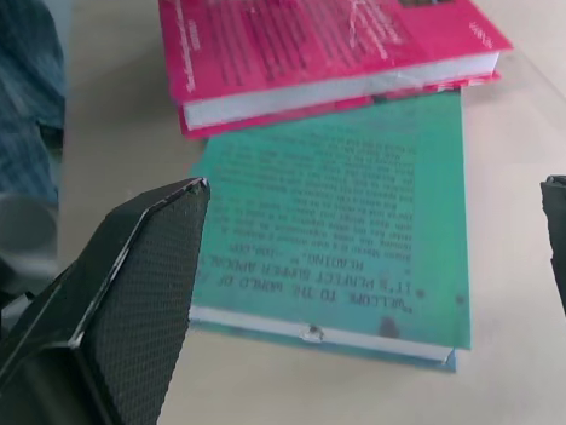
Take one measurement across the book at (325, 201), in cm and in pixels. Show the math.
Actual size: about 14.6 cm
Edges: (322, 116), (331, 348)
Size in the image = sqrt((331 - 322)^2 + (348 - 116)^2) = 232 px
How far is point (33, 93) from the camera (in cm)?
96.2
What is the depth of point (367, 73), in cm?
32.0
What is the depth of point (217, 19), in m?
0.355
